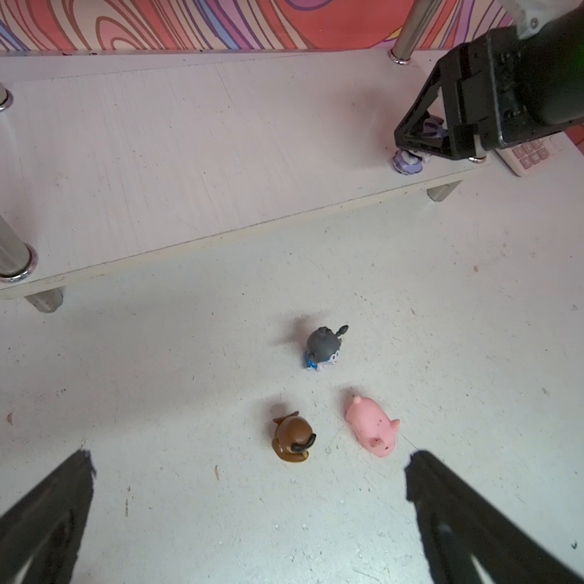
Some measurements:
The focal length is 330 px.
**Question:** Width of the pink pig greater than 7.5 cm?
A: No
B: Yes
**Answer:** A

